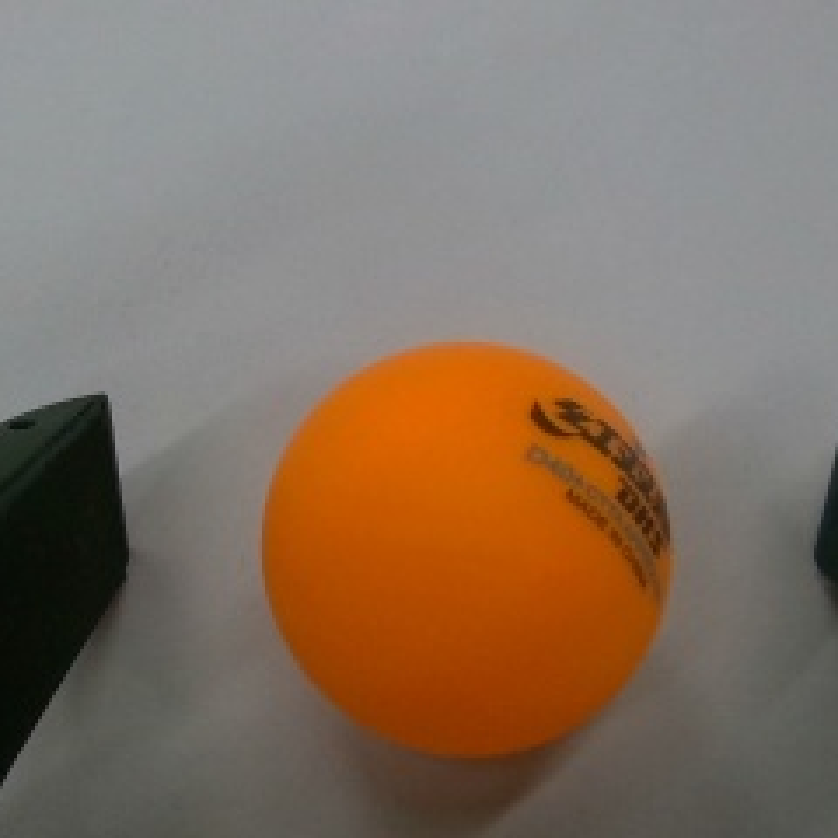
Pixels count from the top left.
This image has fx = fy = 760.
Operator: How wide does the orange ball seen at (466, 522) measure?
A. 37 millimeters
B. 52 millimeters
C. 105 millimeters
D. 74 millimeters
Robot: A.
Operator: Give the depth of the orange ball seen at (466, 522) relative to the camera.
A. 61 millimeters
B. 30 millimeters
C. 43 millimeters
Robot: A.
